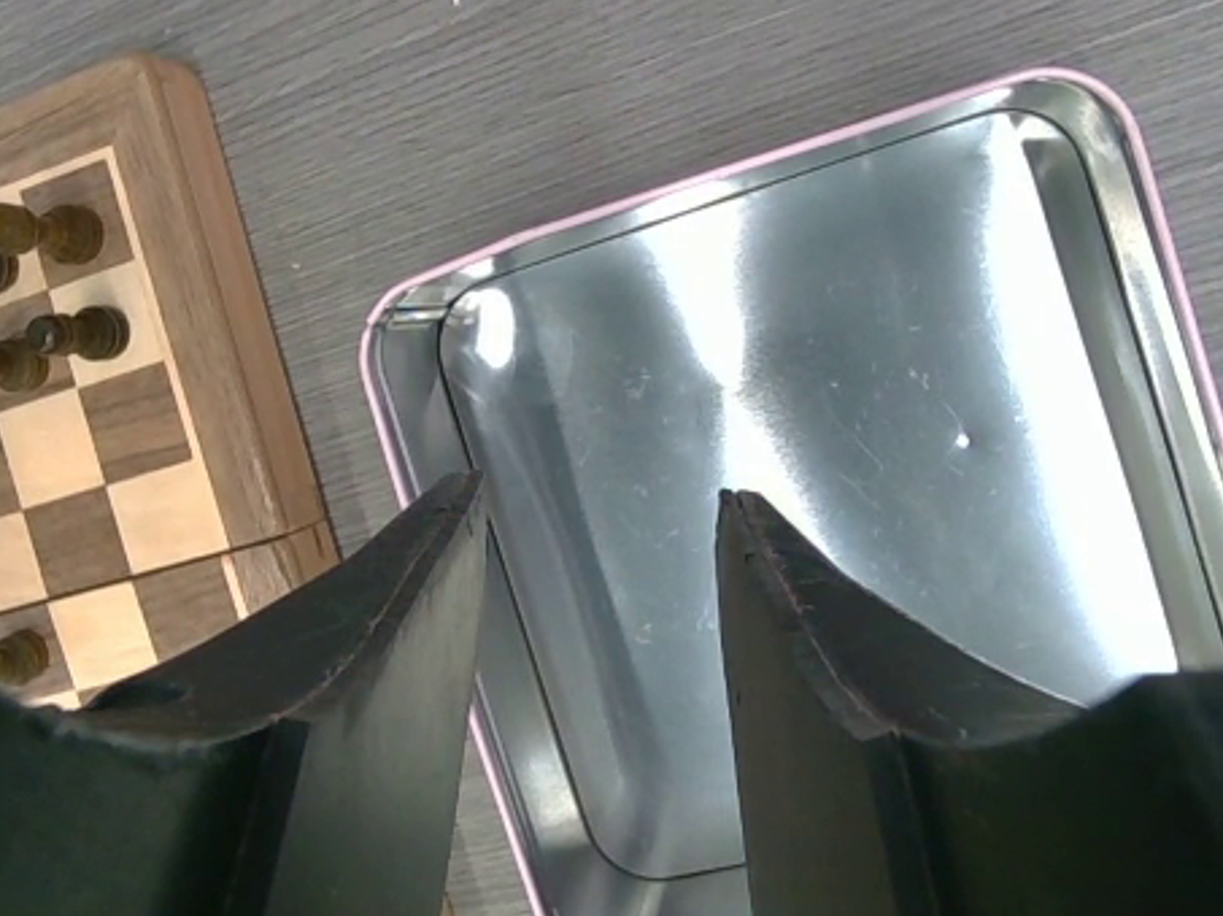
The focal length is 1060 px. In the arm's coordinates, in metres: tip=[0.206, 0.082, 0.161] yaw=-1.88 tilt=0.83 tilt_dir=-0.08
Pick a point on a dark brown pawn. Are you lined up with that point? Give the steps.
Dark brown pawn: pixel (63, 233)
Going straight down, the gripper lands at: (736, 412)
Gap right in the picture ≈ -0.184 m
Gap up in the picture ≈ 0.048 m
Picture right, in the arm's axes = (cos(yaw), sin(yaw)) = (cos(-1.88), sin(-1.88)) = (-0.304, -0.953)
Picture up, in the arm's axes = (-sin(yaw), cos(yaw)) = (0.953, -0.304)
Move = gap right × picture right + gap up × picture up = -0.184 × (-0.304, -0.953) + 0.048 × (0.953, -0.304) = (0.102, 0.161) m
Target = tip + move = (0.206, 0.082) + (0.102, 0.161) = (0.308, 0.243) m
Distance to move = √(0.102² + 0.161²) = 0.191 m
Lined up (within 0.02 m)? 0.191 ≥ 0.02, so no
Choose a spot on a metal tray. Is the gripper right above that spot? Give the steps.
Metal tray: pixel (911, 328)
Going straight down, the gripper lands at: (736, 412)
Gap right in the picture ≈ 0.046 m
Gap up in the picture ≈ 0.024 m
Picture right, in the arm's axes = (cos(yaw), sin(yaw)) = (cos(-1.88), sin(-1.88)) = (-0.304, -0.953)
Picture up, in the arm's axes = (-sin(yaw), cos(yaw)) = (0.953, -0.304)
Move = gap right × picture right + gap up × picture up = 0.046 × (-0.304, -0.953) + 0.024 × (0.953, -0.304) = (0.009, -0.051) m
Target = tip + move = (0.206, 0.082) + (0.009, -0.051) = (0.215, 0.031) m
Distance to move = √(0.009² + (-0.051)²) = 0.052 m
Lined up (within 0.02 m)? 0.052 ≥ 0.02, so no
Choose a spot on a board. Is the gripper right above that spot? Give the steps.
Board: pixel (122, 506)
Going straight down, the gripper lands at: (736, 412)
Gap right in the picture ≈ -0.175 m
Gap up in the picture ≈ -0.030 m
Picture right, in the arm's axes = (cos(yaw), sin(yaw)) = (cos(-1.88), sin(-1.88)) = (-0.304, -0.953)
Picture up, in the arm's axes = (-sin(yaw), cos(yaw)) = (0.953, -0.304)
Move = gap right × picture right + gap up × picture up = -0.175 × (-0.304, -0.953) + (-0.030) × (0.953, -0.304) = (0.025, 0.176) m
Target = tip + move = (0.206, 0.082) + (0.025, 0.176) = (0.231, 0.258) m
Distance to move = √(0.025² + 0.176²) = 0.178 m
Lined up (within 0.02 m)? 0.178 ≥ 0.02, so no
